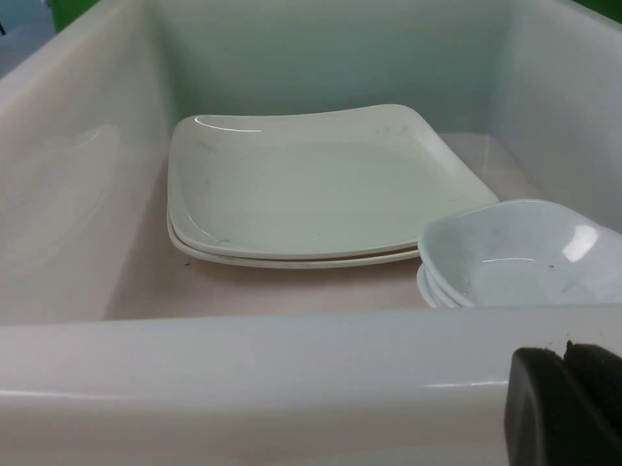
The surface at (355, 387) lies at roughly 13.3 centimeters from the camera.
Looking at the surface at (355, 144) and the surface at (61, 374), what sits nearer the lens is the surface at (61, 374).
Looking at the surface at (190, 174) and the surface at (440, 296), what sits nearer the lens is the surface at (440, 296).
The distance of the surface at (355, 387) from the surface at (495, 39) is about 49.5 centimeters.
From where the picture was taken, the surface at (214, 136) is about 54.6 centimeters away.
The distance from the camera to the surface at (495, 39) is 54.7 centimeters.
Straight-line distance, the surface at (214, 136) to the surface at (440, 296): 30.7 centimeters.
